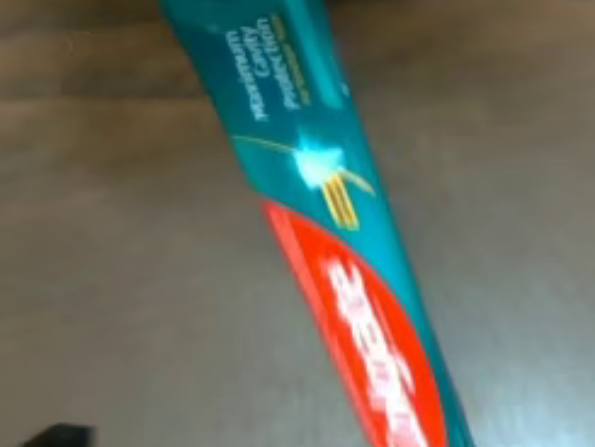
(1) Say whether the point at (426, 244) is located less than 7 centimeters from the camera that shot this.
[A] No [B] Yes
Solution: A
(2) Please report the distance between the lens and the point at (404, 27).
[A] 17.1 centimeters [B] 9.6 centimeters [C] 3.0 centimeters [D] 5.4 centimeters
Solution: A
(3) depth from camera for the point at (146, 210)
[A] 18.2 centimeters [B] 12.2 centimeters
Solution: A
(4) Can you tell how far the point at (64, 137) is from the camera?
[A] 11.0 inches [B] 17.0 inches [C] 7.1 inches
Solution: C
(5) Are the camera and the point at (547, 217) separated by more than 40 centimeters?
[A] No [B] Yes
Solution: A
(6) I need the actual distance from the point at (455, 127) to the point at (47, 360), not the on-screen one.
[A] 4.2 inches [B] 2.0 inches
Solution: A
